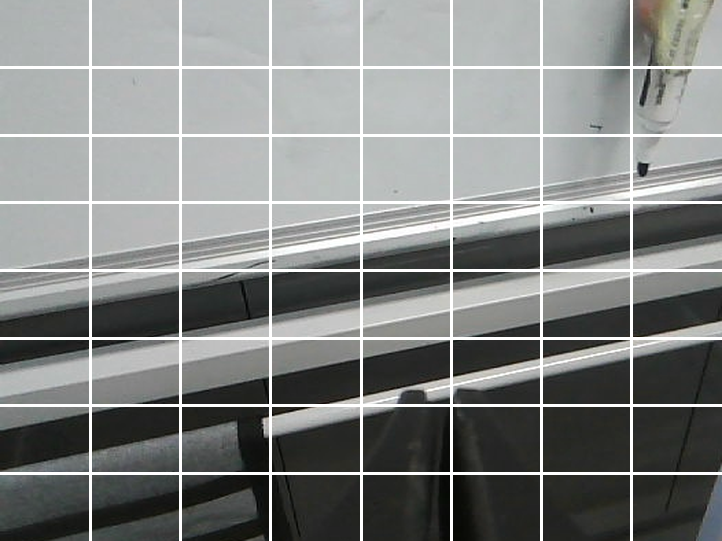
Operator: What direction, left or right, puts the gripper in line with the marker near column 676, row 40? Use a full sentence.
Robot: Aligning the TCP with the marker near column 676, row 40 requires a shift to the right.
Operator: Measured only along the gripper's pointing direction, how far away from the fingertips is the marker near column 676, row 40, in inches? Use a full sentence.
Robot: For the fingertips to be even with the marker near column 676, row 40, the arm must advance 5.9 inches.
